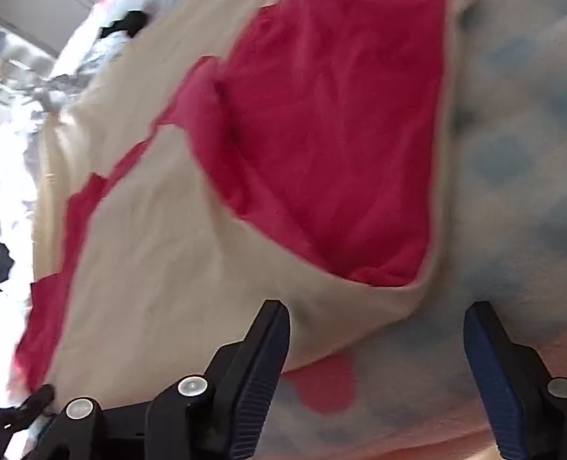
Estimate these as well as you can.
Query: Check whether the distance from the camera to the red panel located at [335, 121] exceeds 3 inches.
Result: yes
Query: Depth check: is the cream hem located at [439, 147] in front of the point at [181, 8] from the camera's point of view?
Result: yes
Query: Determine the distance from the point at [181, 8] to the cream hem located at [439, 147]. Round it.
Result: Somewhere around 17 inches.
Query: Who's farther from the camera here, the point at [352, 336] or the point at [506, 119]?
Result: I'd go with the point at [352, 336].
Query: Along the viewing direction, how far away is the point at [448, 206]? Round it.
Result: 4 inches, roughly.
